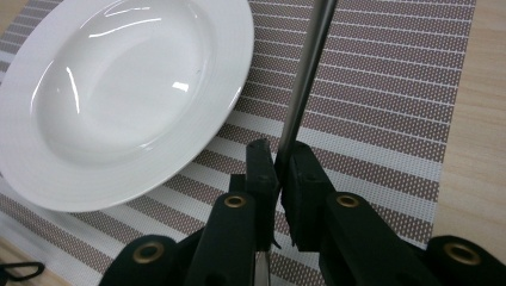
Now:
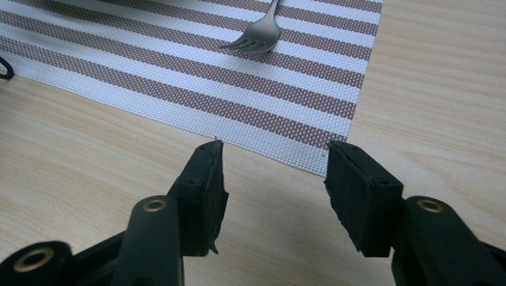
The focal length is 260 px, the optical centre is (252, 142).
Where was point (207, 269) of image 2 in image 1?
out of view
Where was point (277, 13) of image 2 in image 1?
hidden
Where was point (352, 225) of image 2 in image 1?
on the gripper
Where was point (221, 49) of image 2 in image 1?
hidden
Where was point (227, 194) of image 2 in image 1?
out of view
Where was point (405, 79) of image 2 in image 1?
out of view
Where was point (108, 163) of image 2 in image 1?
out of view
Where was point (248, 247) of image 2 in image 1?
out of view
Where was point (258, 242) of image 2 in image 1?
out of view
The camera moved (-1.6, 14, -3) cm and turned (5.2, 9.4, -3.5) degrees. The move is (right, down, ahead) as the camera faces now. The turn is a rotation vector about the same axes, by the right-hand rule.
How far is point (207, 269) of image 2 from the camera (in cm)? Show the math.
Match in image 1: out of view, so can't triangulate
Depth: about 11.7 cm
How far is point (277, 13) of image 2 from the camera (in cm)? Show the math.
Match in image 1: hidden, so can't triangulate
Depth: about 18.6 cm
